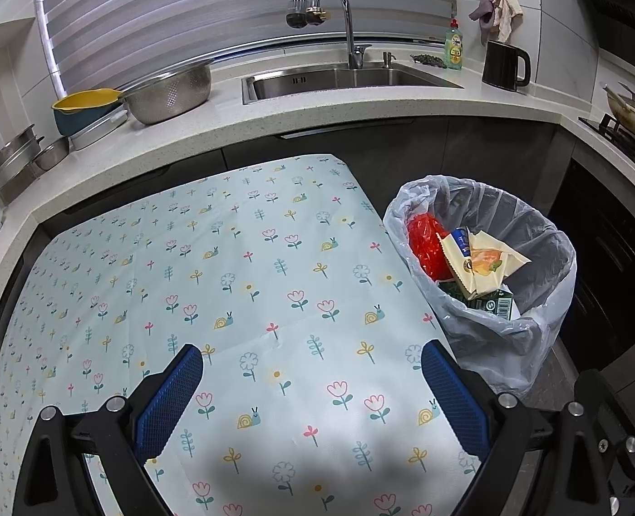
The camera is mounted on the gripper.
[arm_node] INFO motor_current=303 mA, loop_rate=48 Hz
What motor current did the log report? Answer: The log reported a motor current of 303 mA.
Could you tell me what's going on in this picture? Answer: A two-fingered gripper with blue pads is held over a cloth-covered table in a kitchen, beside a bin with packaging in it and a curved counter with a sink.
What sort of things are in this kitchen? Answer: There is a covered table, a lined bin with rubbish in it, a sink with a tap, metal bowls, a black kettle and a bottle of green liquid.
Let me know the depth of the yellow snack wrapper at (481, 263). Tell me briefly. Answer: Approximately 28.6cm.
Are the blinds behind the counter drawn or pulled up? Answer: They are drawn down.
